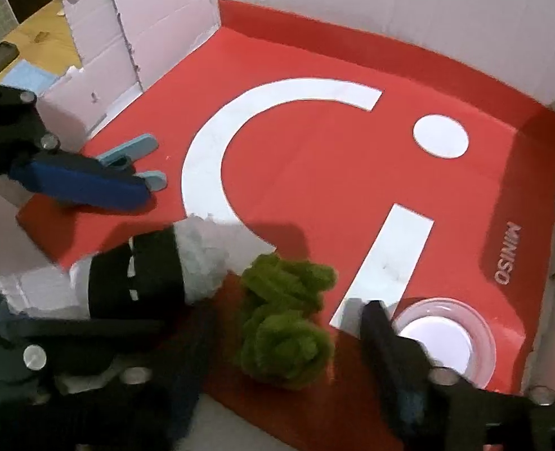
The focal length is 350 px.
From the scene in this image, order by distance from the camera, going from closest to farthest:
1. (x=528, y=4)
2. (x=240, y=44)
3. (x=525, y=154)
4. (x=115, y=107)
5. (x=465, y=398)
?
(x=465, y=398), (x=528, y=4), (x=525, y=154), (x=115, y=107), (x=240, y=44)

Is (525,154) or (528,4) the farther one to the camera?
(525,154)

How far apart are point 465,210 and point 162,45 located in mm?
204

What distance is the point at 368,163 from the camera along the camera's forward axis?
0.160 meters

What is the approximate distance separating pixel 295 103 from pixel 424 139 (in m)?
0.073

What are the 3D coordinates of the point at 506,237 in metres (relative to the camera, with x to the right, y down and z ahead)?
(0.104, 0.006, 0.134)

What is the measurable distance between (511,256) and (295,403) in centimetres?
11.1

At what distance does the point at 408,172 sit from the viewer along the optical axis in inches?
6.15

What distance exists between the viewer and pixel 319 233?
0.144m

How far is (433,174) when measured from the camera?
15.4 centimetres

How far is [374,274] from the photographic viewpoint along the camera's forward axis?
5.21 inches

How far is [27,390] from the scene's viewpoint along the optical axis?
0.063 m

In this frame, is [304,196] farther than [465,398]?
Yes

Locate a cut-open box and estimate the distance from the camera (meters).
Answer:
(402, 8), 0.162 meters

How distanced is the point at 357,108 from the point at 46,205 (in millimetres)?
177

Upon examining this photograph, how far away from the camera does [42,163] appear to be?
99mm

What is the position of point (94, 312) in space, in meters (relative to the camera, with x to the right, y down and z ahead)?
(-0.064, 0.030, 0.107)

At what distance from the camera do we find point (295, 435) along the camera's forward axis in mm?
105
